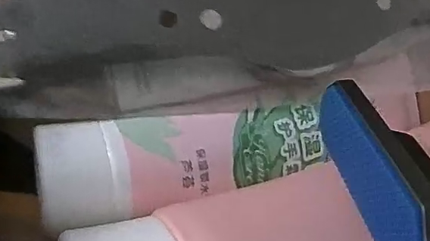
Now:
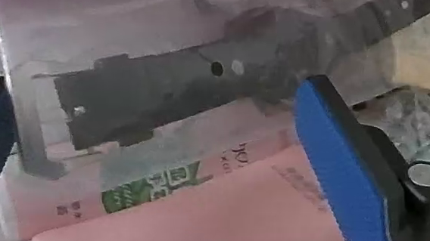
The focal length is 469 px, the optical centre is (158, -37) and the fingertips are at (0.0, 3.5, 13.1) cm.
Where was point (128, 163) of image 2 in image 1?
[260, 131]
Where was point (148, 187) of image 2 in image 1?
[282, 160]
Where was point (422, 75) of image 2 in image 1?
out of view
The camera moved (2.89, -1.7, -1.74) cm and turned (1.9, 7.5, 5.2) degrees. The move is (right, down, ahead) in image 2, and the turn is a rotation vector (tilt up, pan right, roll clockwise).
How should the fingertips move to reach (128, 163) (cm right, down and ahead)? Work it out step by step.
Same point in image 1: (260, 131)
Lens distortion: too large to triangulate
Depth ≈ 14.9 cm
Right of the camera ≈ -1.0 cm
Down from the camera ≈ 6.8 cm
From the fingertips = (right, down, depth) - fingertips = (-1.0, 6.8, 14.9) - (0.0, 3.5, 13.1) = (-1.0, 3.3, 1.8) cm
Between the fingers? no
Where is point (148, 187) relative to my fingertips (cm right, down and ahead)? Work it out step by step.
Same point in image 1: (282, 160)
Lens distortion: too large to triangulate
Depth ≈ 14.7 cm
Right of the camera ≈ -0.3 cm
Down from the camera ≈ 7.7 cm
From the fingertips = (right, down, depth) - fingertips = (-0.3, 7.7, 14.7) - (0.0, 3.5, 13.1) = (-0.3, 4.2, 1.6) cm
Between the fingers? no
